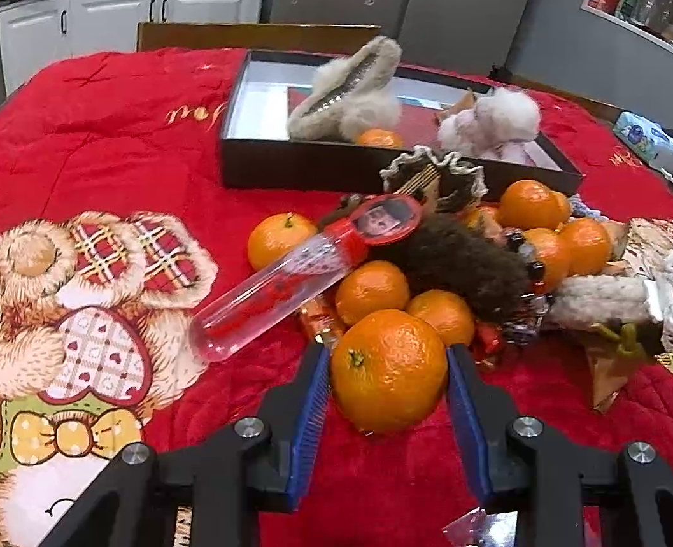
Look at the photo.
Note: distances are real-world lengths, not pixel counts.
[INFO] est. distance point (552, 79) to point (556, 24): 21.6 centimetres
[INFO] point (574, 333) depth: 19.8 centimetres
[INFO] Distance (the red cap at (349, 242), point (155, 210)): 14.2 centimetres
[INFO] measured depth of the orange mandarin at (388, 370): 10.5 centimetres
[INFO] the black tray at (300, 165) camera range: 25.9 centimetres
